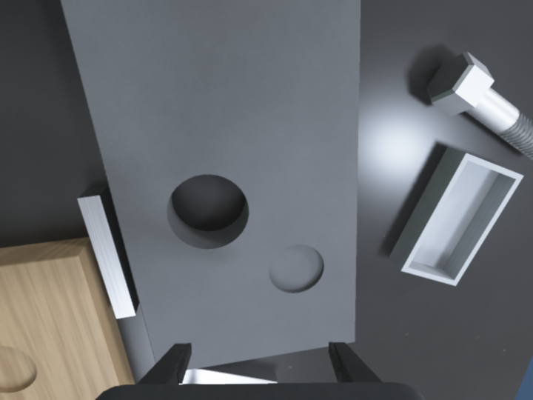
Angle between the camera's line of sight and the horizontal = 67°
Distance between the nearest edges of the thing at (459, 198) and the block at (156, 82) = 3 centimeters
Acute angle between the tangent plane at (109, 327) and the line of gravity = 0°
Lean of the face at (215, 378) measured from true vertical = 90°
